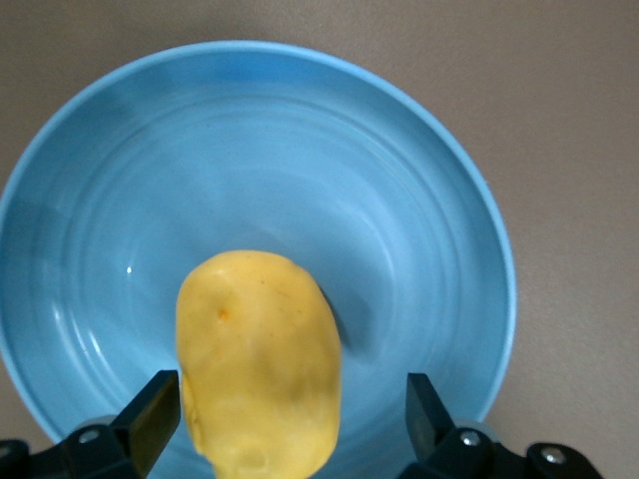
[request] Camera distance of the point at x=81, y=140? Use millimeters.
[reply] The point at x=81, y=140 sits about 138 millimeters away.
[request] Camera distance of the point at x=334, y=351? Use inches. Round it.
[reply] It's 6 inches away.
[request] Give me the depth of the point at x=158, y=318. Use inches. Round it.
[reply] The camera is 6 inches from the point at x=158, y=318.
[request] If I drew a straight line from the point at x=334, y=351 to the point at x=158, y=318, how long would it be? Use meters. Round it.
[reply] 0.08 meters or so.
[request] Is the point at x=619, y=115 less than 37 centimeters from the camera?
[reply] yes
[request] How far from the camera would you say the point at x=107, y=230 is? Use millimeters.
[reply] I'd say 154 millimeters.
